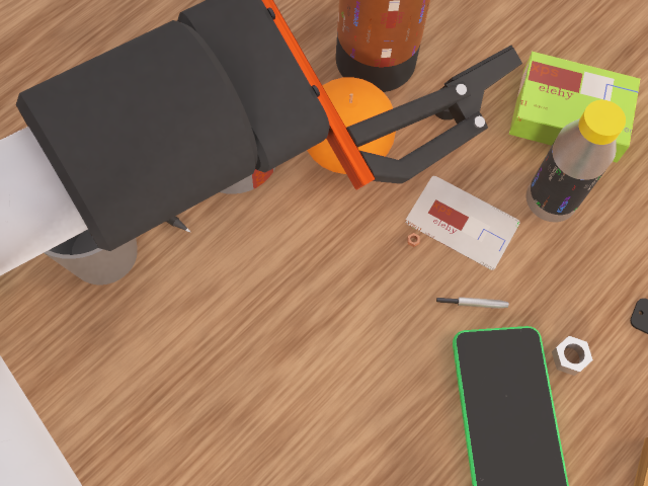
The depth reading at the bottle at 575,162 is 24in.
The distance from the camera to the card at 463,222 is 27in.
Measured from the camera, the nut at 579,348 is 25in away.
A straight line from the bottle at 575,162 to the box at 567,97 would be 5in long.
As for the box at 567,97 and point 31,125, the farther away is the box at 567,97.
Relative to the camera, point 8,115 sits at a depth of 28in.
